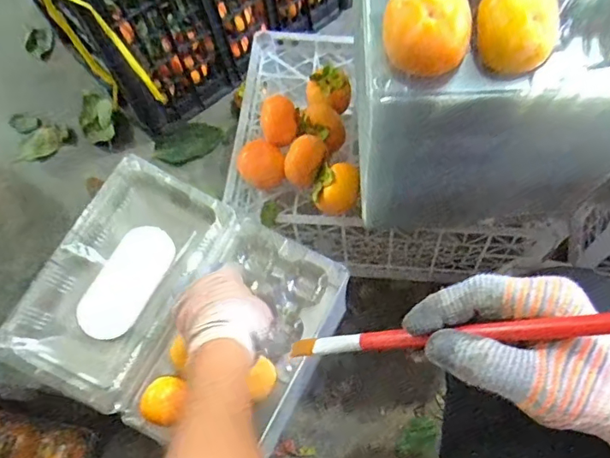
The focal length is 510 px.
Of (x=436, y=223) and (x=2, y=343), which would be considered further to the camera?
(x=436, y=223)

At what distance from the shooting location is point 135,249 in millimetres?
631

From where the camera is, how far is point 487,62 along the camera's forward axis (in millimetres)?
340

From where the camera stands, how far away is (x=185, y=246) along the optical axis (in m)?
0.634

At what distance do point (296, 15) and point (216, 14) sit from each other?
17.0 centimetres

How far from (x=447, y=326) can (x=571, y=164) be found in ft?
1.097

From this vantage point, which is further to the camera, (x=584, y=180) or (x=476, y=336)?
(x=584, y=180)

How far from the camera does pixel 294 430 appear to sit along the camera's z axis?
697 millimetres

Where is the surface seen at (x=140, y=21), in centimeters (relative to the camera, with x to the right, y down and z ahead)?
(-23.2, -29.7, 82.1)

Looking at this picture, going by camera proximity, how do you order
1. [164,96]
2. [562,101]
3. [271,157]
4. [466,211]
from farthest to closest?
1. [164,96]
2. [271,157]
3. [466,211]
4. [562,101]

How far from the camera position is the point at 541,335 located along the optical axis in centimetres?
23.8

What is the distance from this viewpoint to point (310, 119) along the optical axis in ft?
2.303

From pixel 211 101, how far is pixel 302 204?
383 millimetres

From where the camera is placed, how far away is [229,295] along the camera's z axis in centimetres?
47.5

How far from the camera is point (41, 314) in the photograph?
0.583 m

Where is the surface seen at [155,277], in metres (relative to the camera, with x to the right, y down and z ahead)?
(-0.173, 0.062, 0.626)

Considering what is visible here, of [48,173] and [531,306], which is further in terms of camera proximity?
[48,173]

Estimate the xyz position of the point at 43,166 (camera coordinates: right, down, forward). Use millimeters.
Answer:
(-447, -101, 967)

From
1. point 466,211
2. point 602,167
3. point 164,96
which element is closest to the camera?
point 602,167

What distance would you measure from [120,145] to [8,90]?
0.268 m

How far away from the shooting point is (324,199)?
634 mm

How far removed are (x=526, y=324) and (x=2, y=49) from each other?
1200mm

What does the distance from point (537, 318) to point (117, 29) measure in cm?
74.7
